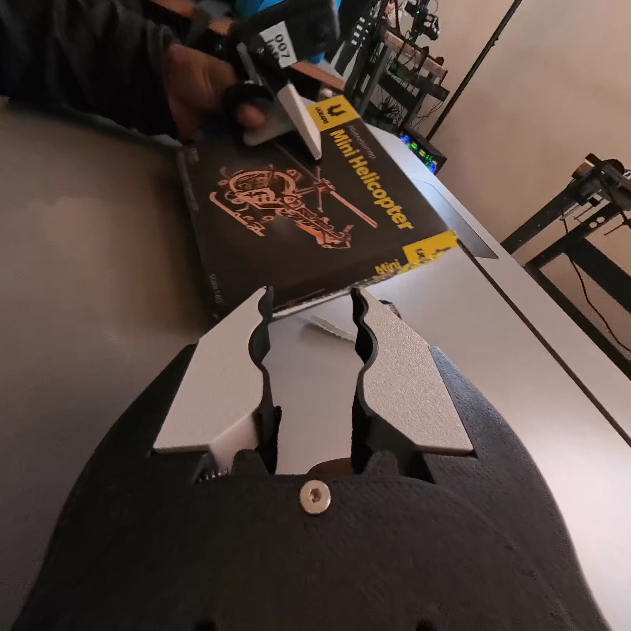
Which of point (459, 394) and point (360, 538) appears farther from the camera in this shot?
point (459, 394)

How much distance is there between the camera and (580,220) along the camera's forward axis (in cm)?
180.3

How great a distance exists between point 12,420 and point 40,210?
0.504ft

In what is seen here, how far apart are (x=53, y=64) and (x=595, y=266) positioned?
2.402m

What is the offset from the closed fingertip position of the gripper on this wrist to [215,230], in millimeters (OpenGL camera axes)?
(-72, 47, -42)

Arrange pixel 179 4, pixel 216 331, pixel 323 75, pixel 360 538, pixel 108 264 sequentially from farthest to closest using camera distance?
pixel 323 75, pixel 179 4, pixel 108 264, pixel 216 331, pixel 360 538

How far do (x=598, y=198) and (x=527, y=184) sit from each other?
2.965 feet

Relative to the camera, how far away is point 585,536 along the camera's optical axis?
0.210m

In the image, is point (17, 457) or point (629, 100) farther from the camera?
point (629, 100)

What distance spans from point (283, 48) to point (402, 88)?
312.1cm

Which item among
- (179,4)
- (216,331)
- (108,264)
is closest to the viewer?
(216,331)

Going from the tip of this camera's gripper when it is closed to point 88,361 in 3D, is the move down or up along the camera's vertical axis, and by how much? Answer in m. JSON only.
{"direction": "down", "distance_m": 0.040}

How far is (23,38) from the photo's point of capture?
203 mm

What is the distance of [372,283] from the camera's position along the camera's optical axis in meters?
0.193

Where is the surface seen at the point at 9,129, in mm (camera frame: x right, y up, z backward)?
(-258, 157, -223)

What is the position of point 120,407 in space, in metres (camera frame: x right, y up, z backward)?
(-0.104, -0.049, -0.141)

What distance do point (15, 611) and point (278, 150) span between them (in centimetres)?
29.2

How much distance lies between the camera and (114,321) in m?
0.166

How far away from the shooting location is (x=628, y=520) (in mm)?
239

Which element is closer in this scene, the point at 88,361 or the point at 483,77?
the point at 88,361

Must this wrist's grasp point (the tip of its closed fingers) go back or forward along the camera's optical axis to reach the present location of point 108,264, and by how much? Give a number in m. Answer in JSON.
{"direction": "forward", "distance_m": 0.034}

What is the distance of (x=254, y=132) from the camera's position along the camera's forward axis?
0.770 ft

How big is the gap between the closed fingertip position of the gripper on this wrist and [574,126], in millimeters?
2974

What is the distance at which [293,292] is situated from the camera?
171 mm

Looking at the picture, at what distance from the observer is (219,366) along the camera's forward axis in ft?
0.275

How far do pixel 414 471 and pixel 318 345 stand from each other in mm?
156

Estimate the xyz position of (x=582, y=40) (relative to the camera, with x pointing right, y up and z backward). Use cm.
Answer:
(190.3, 195.9, -188.9)
